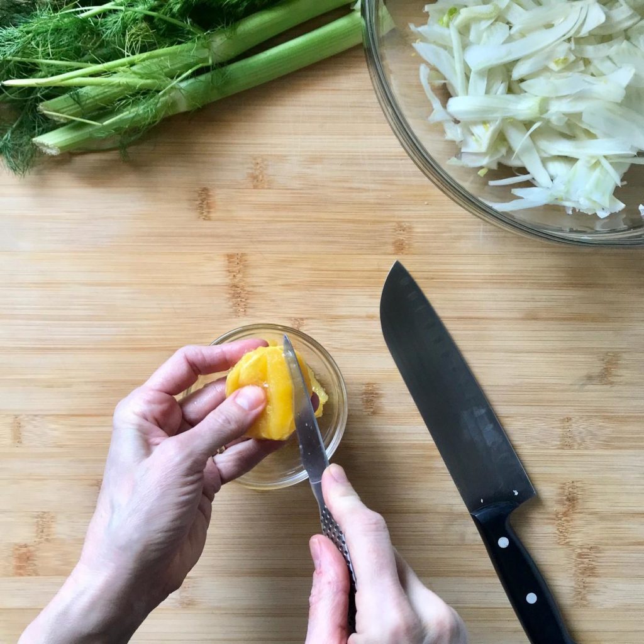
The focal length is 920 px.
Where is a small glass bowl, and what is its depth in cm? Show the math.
Pixel: (328, 422)
Edges: (292, 329), (294, 483)
Span in the image = sqrt((294 - 292)^2 + (483 - 329)^2) = 154 px
Real span: about 10.3 cm
Distance = focal length * real span / span in the image = 920 * 10.3 / 154 = 61.5 cm
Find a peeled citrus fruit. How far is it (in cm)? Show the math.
Pixel: (275, 389)
Edges: (253, 351), (294, 430)
Span in the image = sqrt((294 - 253)^2 + (430 - 351)^2) = 89 px
Real span: about 5.3 cm
Distance = focal length * real span / span in the image = 920 * 5.3 / 89 = 54.8 cm
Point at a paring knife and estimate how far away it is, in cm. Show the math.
Pixel: (317, 463)
Edges: (286, 338), (353, 631)
Span in the image = sqrt((353 - 286)^2 + (631 - 338)^2) = 301 px
Real span: about 17.9 cm
Distance = focal length * real span / span in the image = 920 * 17.9 / 301 = 54.7 cm
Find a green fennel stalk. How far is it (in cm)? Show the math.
Pixel: (211, 85)
Edges: (44, 150), (360, 29)
Span in the image = sqrt((360 - 44)^2 + (150 - 29)^2) = 338 px
Real span: about 22.6 cm
Distance = focal length * real span / span in the image = 920 * 22.6 / 338 = 61.5 cm
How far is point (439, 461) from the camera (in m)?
0.615
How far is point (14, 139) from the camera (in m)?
0.611
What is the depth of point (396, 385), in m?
0.619
